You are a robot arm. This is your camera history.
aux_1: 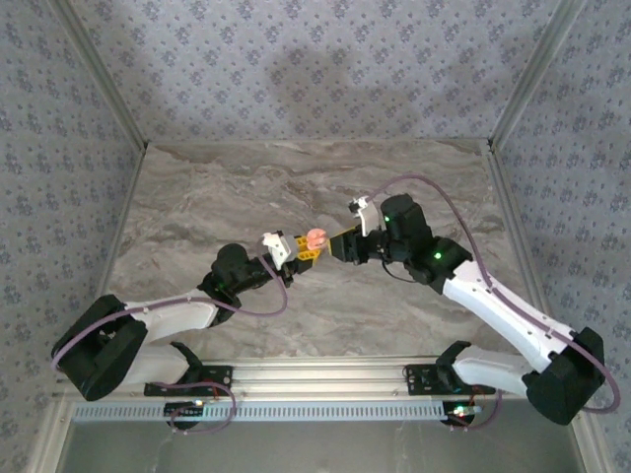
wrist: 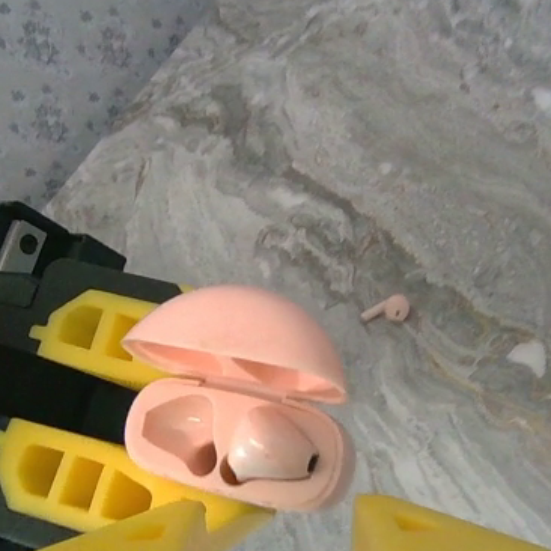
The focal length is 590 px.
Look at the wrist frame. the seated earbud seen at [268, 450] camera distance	0.107 meters
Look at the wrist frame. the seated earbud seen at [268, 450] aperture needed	0.015 meters
